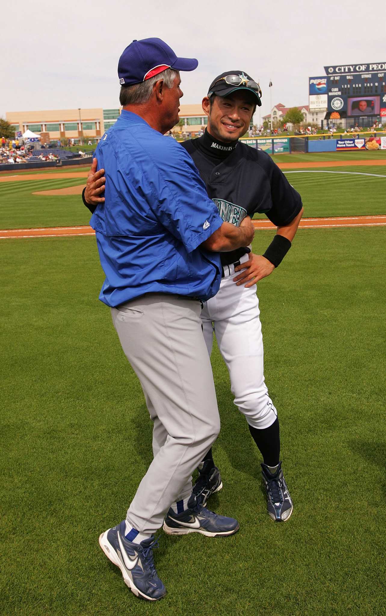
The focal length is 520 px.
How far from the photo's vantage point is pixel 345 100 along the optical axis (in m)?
72.6

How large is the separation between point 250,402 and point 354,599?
3.20 ft

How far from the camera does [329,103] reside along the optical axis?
73125 mm

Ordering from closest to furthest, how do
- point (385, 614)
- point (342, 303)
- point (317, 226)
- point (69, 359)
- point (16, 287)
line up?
1. point (385, 614)
2. point (69, 359)
3. point (342, 303)
4. point (16, 287)
5. point (317, 226)

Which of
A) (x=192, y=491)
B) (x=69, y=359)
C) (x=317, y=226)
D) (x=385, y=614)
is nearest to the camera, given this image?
(x=385, y=614)

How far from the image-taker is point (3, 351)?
517 cm

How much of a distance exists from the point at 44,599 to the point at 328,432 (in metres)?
2.06

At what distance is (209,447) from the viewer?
2.36m

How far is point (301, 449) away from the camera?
3.39 m

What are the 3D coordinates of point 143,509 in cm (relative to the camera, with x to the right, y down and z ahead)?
(-22, 88, 229)

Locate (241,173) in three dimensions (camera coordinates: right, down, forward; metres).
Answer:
(0.26, -0.73, 2.83)

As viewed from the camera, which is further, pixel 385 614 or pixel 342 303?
pixel 342 303

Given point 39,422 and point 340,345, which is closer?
point 39,422

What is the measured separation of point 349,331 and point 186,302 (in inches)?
137

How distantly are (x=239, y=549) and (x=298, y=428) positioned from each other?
3.98 ft

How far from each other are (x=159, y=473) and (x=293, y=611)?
80 centimetres

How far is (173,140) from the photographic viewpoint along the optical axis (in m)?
2.04

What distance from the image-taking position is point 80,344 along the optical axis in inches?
209

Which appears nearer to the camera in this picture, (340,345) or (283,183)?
(283,183)

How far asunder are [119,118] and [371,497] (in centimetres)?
236

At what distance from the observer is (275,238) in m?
3.20

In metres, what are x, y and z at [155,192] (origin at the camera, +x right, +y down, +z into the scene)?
(-0.14, -0.43, 1.97)

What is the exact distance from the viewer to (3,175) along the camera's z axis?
3831 centimetres
